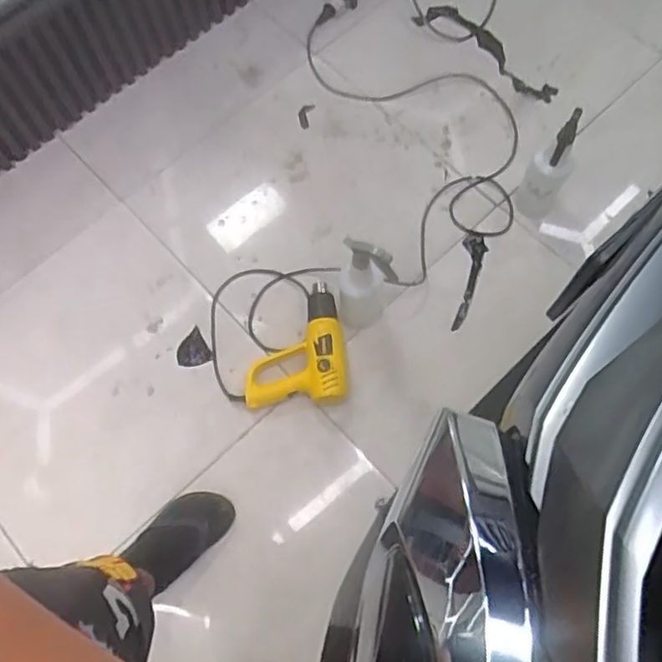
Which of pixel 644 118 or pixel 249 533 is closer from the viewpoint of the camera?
pixel 249 533

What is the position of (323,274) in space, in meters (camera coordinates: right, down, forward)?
(-0.015, -0.121, 1.406)

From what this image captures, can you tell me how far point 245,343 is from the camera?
1.38 m

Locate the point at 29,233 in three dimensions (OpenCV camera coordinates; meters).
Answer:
(-0.692, -0.224, 1.509)

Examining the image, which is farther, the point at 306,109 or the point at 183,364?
the point at 306,109

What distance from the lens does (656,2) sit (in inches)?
61.78

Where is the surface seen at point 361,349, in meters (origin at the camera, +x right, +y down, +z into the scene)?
(0.064, 0.039, 1.370)

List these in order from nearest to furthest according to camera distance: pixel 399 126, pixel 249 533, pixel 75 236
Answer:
pixel 249 533
pixel 75 236
pixel 399 126

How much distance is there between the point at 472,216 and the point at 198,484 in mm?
808

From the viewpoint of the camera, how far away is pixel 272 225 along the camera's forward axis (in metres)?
1.50

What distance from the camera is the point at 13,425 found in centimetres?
139.7

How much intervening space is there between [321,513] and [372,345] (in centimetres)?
35.4

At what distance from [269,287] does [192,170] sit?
1.110 feet

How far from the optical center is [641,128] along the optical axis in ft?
5.08

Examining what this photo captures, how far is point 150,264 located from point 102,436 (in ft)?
1.26

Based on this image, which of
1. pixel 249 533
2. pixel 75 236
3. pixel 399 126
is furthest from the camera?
pixel 399 126

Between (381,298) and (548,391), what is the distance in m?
0.97

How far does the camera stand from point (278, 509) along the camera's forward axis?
130.6 centimetres

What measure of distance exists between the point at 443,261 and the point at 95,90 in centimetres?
91.1

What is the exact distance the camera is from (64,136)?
61.09 inches

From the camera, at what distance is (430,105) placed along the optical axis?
5.238 ft

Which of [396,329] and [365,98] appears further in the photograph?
[365,98]

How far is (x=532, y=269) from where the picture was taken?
139.7 cm
